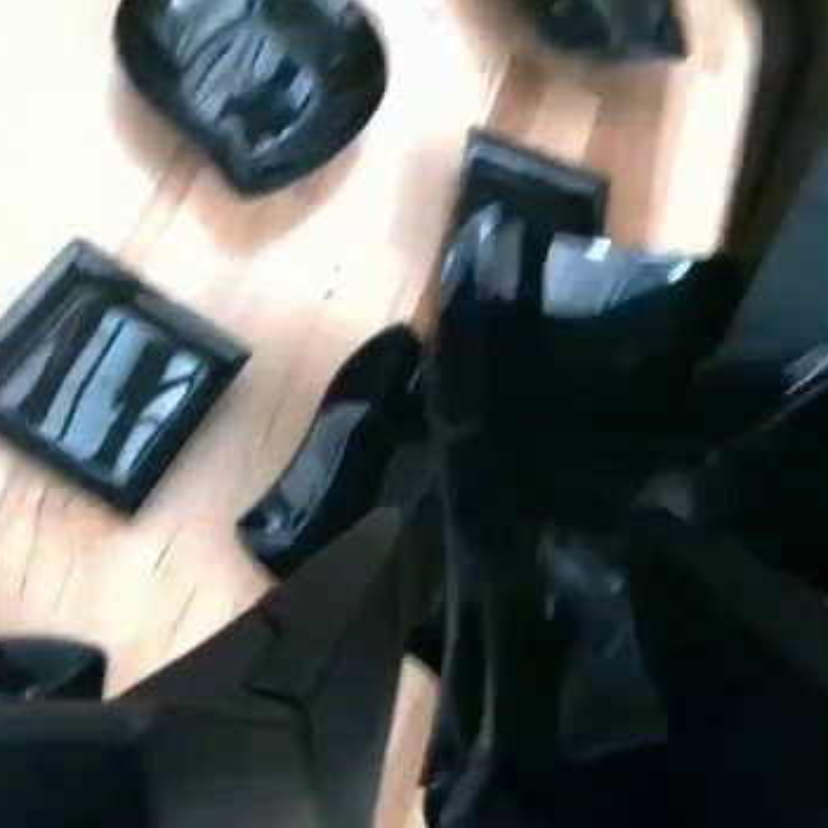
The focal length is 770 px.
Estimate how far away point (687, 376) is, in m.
0.126
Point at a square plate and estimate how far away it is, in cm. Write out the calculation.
Pixel: (97, 371)
Edges: (6, 313), (183, 442)
Span in the image = √((183 - 6)² + (442 - 313)²) = 219 px
Physical span ≈ 6.2 cm
Depth = focal length · physical span / span in the image = 770 · 6.2 / 219 = 21.8 cm
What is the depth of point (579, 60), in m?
0.340
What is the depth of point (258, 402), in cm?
25.2
